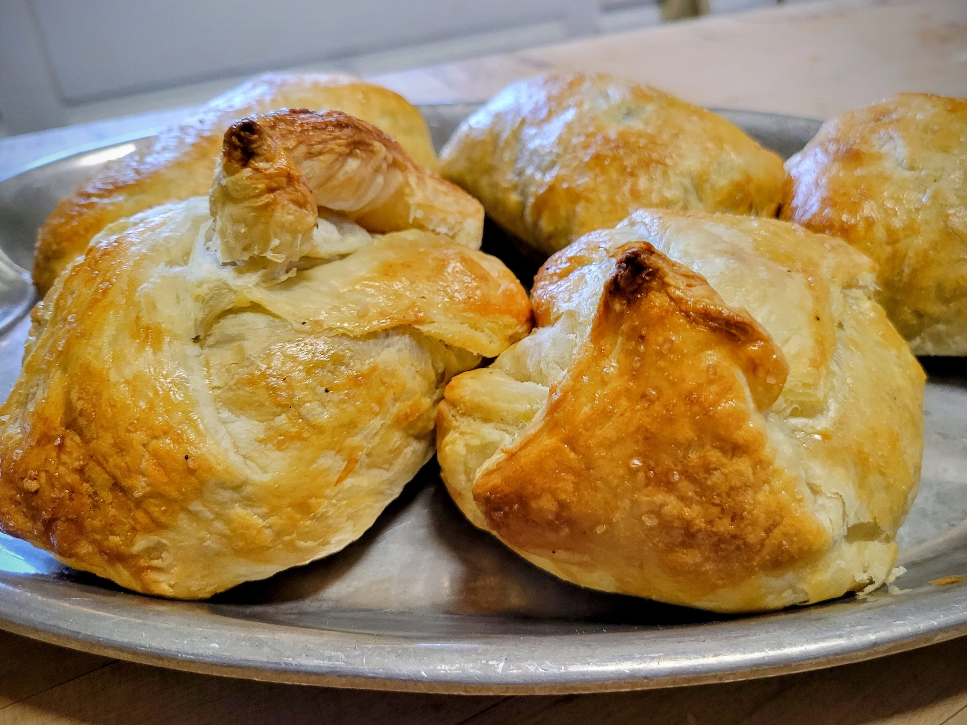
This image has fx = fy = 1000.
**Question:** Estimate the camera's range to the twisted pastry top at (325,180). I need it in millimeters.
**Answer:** 240 millimeters

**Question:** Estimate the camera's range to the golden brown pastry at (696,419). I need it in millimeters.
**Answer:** 202 millimeters

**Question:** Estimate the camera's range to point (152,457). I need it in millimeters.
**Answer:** 214 millimeters

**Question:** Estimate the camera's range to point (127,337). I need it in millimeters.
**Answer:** 223 millimeters

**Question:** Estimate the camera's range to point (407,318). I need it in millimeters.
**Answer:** 239 millimeters

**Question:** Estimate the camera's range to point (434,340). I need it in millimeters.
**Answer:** 249 millimeters

